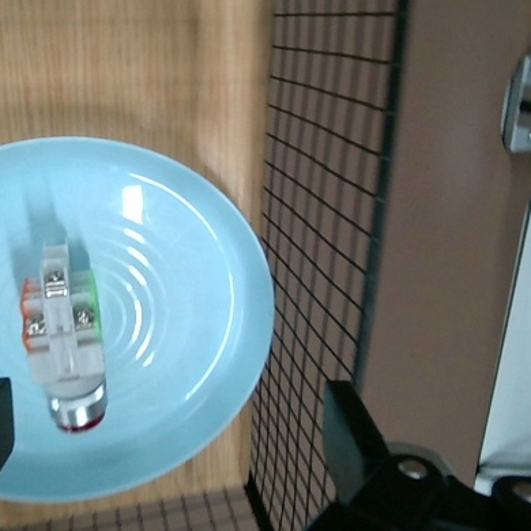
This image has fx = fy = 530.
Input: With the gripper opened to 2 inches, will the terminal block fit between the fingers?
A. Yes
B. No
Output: A. Yes
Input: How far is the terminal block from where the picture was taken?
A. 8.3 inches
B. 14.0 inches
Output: A. 8.3 inches
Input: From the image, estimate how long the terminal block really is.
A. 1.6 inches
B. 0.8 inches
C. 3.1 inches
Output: C. 3.1 inches
